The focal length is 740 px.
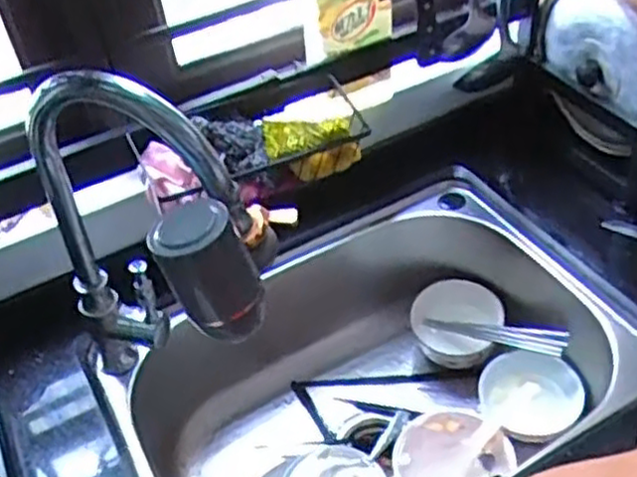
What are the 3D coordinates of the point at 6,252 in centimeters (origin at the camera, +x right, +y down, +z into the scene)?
(-34.4, 1.6, 82.5)

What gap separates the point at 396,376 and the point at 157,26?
559 mm

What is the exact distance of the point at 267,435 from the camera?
990 mm

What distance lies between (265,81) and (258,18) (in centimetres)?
12.9

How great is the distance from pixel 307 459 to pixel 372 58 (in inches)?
19.83

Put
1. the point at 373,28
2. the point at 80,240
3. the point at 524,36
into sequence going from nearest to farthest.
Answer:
the point at 80,240
the point at 373,28
the point at 524,36

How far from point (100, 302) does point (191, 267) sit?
11.80 inches

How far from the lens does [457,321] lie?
1.045m

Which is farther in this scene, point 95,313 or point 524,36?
point 524,36

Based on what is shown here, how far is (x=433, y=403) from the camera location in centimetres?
101.1

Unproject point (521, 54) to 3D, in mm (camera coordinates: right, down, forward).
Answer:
(272, -247, 992)

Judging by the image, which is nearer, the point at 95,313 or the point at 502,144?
the point at 95,313

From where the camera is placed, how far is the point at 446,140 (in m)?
1.072

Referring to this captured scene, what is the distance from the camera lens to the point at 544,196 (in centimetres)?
103.0

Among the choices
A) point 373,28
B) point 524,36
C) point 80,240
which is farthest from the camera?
point 524,36

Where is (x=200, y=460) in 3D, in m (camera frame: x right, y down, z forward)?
(-0.152, 0.286, 0.965)

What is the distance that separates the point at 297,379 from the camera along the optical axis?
1.050 meters

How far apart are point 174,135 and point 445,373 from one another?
1.974ft

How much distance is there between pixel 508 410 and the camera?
3.116ft

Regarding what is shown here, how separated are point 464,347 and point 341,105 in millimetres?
369

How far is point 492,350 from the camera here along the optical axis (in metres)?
0.964

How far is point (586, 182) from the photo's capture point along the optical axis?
0.996 meters
